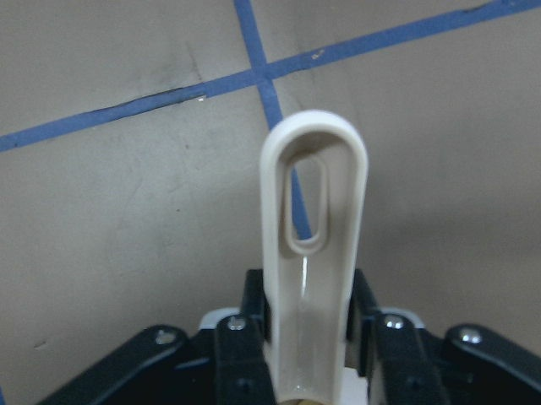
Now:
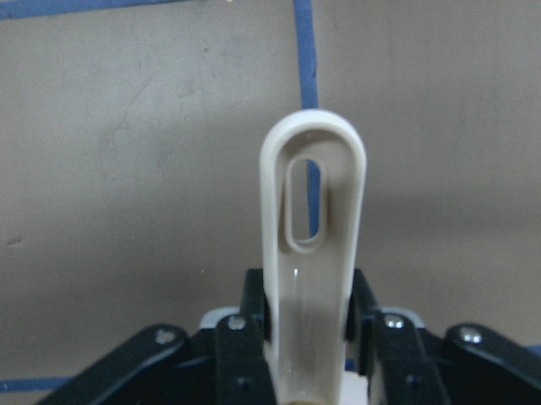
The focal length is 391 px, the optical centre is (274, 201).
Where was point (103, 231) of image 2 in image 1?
[117, 325]
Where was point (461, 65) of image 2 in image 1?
[430, 121]
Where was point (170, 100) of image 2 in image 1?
[161, 197]
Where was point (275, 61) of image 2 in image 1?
[251, 146]
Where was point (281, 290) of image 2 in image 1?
moved
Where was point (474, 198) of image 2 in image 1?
[469, 247]
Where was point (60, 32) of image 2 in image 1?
[59, 152]
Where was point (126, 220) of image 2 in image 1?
[136, 312]
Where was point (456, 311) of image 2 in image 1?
hidden
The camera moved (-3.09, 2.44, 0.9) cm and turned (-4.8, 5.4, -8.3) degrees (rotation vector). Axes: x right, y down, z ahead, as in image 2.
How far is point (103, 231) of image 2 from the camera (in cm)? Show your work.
Same point in image 1: (117, 325)
Lens distortion: small
Corrected for the turn = (117, 325) rotated by (4.8, -5.4, 8.3) degrees = (62, 268)
Disparity in x = 62 - 103 = -41 px
Pixels from centre = 62 - 274 = -212 px
Depth = (focal length * move right - pixels from centre * move ahead) / disparity = (391 * (-3.09) - (-212) * 0.9) / (-41) = (-1208.19 - (-190.8)) / (-41) = -1017.39 / (-41) = 24.8 cm
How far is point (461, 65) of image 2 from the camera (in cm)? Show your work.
Same point in image 1: (430, 121)
Lens distortion: small
Corrected for the turn = (430, 121) rotated by (4.8, -5.4, 8.3) degrees = (403, 110)
Disparity in x = 403 - 461 = -58 px
Pixels from centre = 403 - 274 = 129 px
Depth = (focal length * move right - pixels from centre * move ahead) / disparity = (391 * (-3.09) - 129 * 0.9) / (-58) = (-1208.19 - 116.1) / (-58) = -1324.29 / (-58) = 22.8 cm
